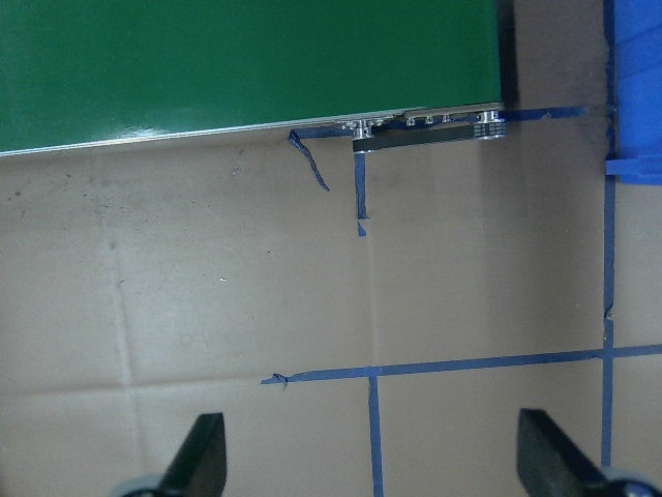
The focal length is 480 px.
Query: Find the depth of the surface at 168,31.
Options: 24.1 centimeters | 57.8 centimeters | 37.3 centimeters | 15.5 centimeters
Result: 37.3 centimeters
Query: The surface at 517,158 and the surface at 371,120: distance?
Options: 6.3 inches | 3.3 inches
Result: 6.3 inches
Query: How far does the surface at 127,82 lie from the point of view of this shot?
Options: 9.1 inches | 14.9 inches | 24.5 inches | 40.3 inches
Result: 14.9 inches
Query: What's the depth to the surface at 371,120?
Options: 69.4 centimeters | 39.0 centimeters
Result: 39.0 centimeters
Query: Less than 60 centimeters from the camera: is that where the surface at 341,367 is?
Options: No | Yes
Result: Yes
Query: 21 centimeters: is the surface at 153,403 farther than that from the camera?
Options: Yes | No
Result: Yes
